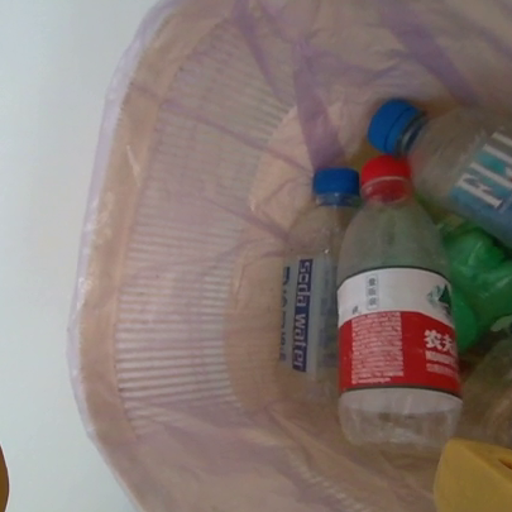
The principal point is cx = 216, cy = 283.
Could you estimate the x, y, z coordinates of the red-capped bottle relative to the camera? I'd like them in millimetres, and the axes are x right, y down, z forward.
(89, 42, 244)
